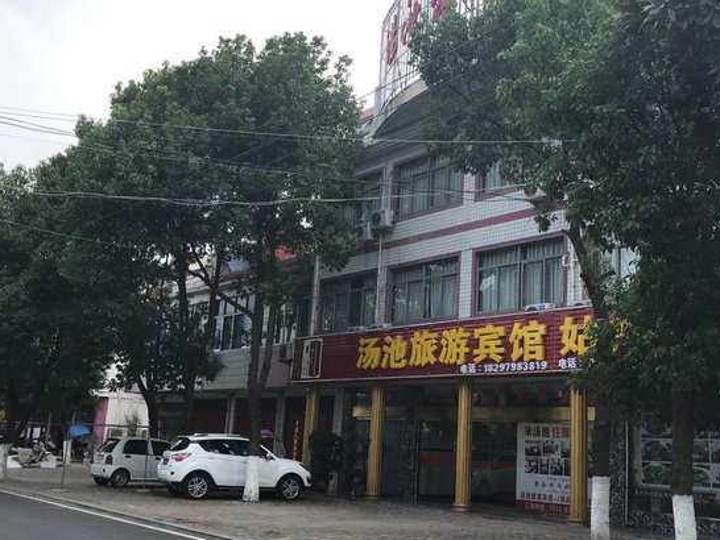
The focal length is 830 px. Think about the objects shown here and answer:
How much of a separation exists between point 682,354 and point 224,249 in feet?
50.9

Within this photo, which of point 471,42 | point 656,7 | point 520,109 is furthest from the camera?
point 471,42

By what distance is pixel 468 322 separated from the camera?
20806 mm

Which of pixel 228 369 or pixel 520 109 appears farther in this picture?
pixel 228 369

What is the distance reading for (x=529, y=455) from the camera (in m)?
20.7

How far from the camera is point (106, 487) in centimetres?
2529

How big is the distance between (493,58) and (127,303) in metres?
12.8

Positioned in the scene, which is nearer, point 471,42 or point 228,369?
point 471,42

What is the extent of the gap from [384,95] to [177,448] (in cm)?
1151

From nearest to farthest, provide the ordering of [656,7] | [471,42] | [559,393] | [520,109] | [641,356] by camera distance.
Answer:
[656,7] → [641,356] → [520,109] → [471,42] → [559,393]

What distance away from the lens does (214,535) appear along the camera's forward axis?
14.6 m

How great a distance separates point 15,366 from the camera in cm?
2641

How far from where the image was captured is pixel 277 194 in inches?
870

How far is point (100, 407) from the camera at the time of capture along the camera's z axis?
50.4 meters

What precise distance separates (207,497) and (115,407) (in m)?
29.2

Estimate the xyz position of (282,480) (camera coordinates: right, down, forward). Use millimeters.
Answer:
(-2092, 5736, 22874)

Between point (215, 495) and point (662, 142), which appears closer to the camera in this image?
point (662, 142)

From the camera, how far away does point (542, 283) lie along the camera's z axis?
65.7ft

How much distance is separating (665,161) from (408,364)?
1407 centimetres

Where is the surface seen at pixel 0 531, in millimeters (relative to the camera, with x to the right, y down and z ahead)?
(-5643, 4119, 13406)

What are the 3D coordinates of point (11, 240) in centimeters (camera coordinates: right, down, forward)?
(-1019, -87, 2490)

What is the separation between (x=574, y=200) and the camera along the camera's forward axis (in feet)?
31.6

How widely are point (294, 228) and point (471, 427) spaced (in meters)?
7.08
